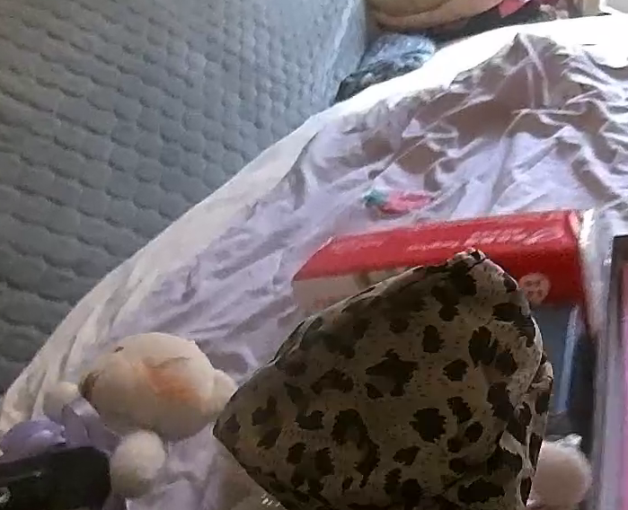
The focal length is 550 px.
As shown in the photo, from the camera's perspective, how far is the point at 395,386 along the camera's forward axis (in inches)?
3.77

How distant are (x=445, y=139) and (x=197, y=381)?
0.577 meters

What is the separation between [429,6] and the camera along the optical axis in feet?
5.941

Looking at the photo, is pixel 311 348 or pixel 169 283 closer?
pixel 311 348

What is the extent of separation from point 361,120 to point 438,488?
776 millimetres

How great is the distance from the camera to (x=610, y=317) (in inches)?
10.83

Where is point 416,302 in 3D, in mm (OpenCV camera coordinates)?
(18, 8, 95)

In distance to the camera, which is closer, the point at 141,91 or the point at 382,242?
the point at 382,242

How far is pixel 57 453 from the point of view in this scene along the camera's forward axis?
15.4 centimetres

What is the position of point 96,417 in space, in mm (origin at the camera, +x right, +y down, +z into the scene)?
(-75, 50, 171)

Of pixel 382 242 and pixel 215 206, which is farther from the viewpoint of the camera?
pixel 215 206

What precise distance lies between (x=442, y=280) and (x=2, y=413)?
0.585 meters

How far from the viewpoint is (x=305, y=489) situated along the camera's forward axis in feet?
0.336

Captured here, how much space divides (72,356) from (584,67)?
789mm

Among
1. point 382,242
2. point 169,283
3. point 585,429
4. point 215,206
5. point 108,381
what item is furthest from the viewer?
point 215,206

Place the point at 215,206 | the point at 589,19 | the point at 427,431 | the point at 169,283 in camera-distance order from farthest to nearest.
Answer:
the point at 589,19 > the point at 215,206 > the point at 169,283 > the point at 427,431

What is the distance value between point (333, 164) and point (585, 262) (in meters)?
0.531

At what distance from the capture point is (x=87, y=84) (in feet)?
2.751

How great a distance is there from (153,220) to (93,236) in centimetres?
12.3

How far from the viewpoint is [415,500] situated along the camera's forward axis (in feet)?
0.299

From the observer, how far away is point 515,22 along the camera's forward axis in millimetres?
1758

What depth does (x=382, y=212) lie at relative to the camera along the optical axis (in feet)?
1.962

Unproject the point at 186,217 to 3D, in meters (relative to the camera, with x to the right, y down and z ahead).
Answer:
(-0.205, -0.065, 0.879)
